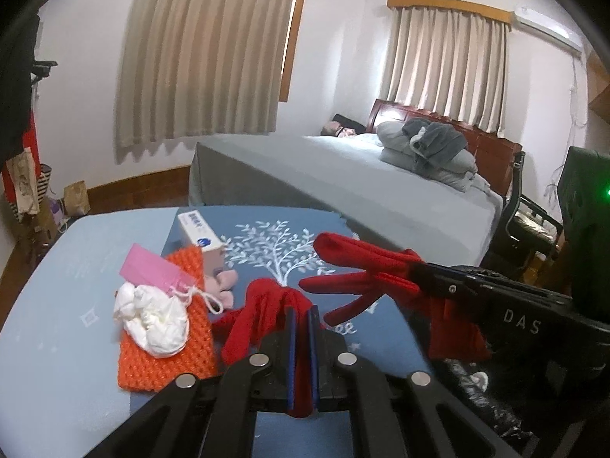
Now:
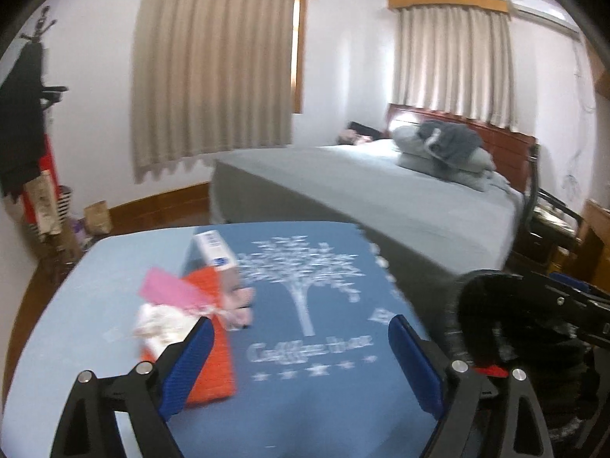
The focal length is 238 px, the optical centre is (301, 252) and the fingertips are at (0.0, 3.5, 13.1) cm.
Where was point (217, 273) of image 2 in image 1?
[200, 254]
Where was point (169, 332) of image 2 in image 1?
[150, 314]
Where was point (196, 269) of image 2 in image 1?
[178, 250]
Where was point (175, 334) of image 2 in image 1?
[155, 316]
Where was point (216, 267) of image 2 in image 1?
[200, 247]
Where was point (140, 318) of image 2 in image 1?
[121, 299]
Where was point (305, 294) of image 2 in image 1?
[288, 279]
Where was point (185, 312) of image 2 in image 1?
[167, 294]
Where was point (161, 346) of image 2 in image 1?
[142, 329]
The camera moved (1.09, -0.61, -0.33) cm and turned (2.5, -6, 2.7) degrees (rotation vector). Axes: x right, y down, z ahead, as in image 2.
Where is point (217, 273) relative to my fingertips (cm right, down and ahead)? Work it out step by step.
Same point in image 1: (200, 254)
Lens distortion: too large to triangulate
Depth by eye ≈ 23.3 cm
Right of the camera ≈ -8.6 cm
Down from the camera ≈ 2.2 cm
From the fingertips = (right, down, depth) - fingertips = (-8.6, 2.2, 23.3) - (0.0, 3.5, 13.1) = (-8.6, -1.3, 10.2) cm
Between the fingers? no
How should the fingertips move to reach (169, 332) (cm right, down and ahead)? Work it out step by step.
Same point in image 1: (150, 314)
Lens distortion: too large to triangulate
Depth by eye ≈ 17.0 cm
Right of the camera ≈ -11.1 cm
Down from the camera ≈ 6.7 cm
From the fingertips = (right, down, depth) - fingertips = (-11.1, 6.7, 17.0) - (0.0, 3.5, 13.1) = (-11.1, 3.2, 3.9) cm
Between the fingers? no
